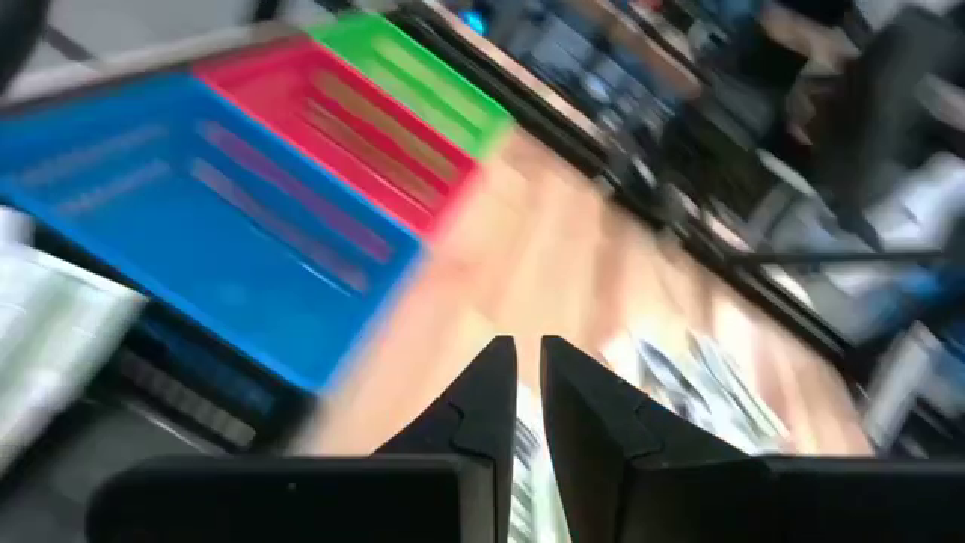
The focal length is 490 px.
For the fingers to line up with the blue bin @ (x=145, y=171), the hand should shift 18.6 centimeters to the left.
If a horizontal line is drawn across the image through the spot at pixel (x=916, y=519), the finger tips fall above it.
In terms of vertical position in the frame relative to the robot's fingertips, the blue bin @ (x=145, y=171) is further up.
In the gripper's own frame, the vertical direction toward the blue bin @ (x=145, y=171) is up.
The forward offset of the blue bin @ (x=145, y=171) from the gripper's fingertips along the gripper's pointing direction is 15.6 centimeters.
